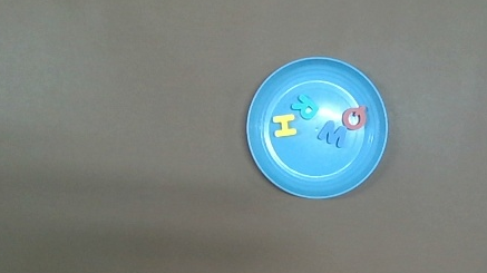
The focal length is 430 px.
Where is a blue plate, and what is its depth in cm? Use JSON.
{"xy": [319, 172], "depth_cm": 62.9}
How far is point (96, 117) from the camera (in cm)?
62.8
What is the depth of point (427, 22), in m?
0.614
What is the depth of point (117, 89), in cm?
62.4
